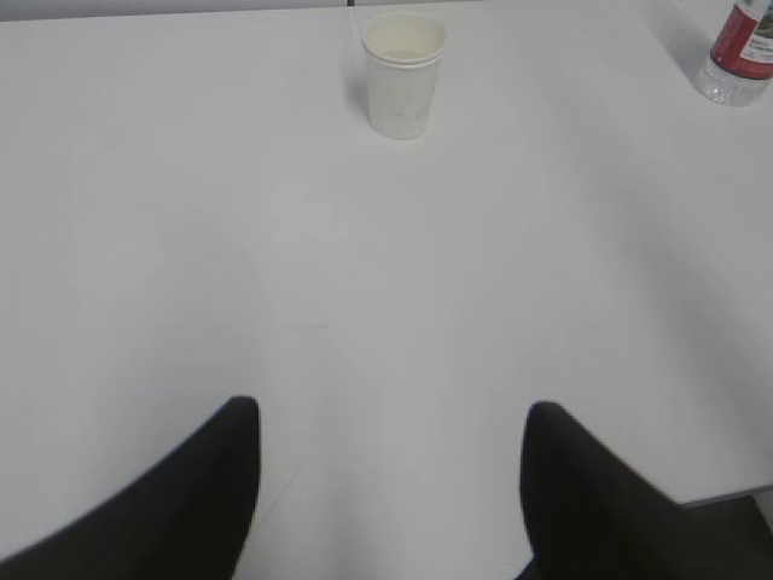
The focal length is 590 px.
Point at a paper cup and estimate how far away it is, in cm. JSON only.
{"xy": [405, 73], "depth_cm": 46.6}
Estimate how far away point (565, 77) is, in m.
0.598
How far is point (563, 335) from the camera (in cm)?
40.7
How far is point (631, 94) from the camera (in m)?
0.584
